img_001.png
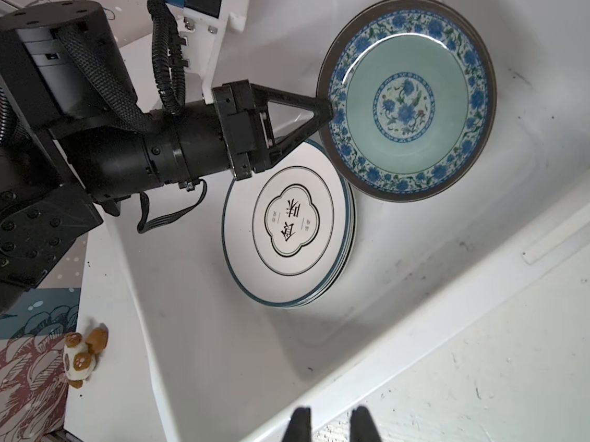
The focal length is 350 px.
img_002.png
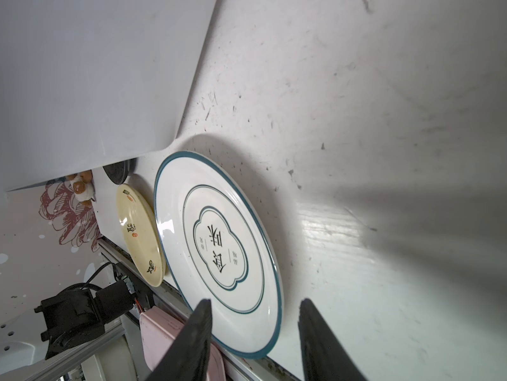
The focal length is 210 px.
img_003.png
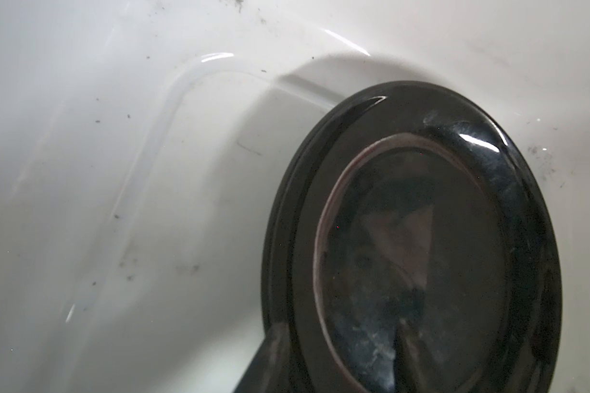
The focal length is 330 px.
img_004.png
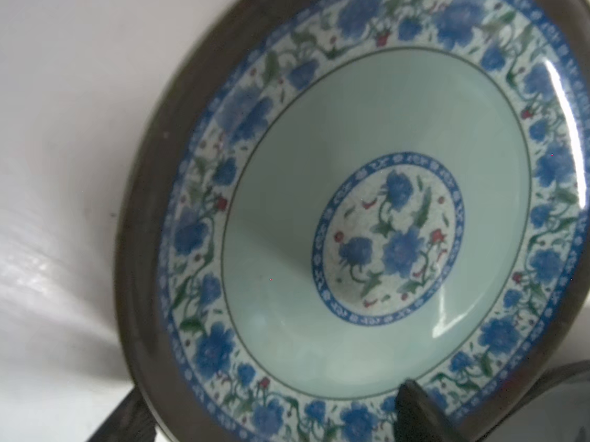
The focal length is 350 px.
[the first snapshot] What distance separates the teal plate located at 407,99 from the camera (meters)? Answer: 0.290 meters
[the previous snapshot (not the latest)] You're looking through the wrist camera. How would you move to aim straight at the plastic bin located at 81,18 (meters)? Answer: left by 0.084 meters and up by 0.076 meters
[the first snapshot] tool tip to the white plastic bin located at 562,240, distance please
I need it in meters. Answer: 0.136 meters
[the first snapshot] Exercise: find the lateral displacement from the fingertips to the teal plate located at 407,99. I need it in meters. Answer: right by 0.068 meters
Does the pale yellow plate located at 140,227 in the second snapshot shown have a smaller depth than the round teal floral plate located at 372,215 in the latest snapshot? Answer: no
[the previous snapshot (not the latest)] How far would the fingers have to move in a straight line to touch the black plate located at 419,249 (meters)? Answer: 0.059 meters
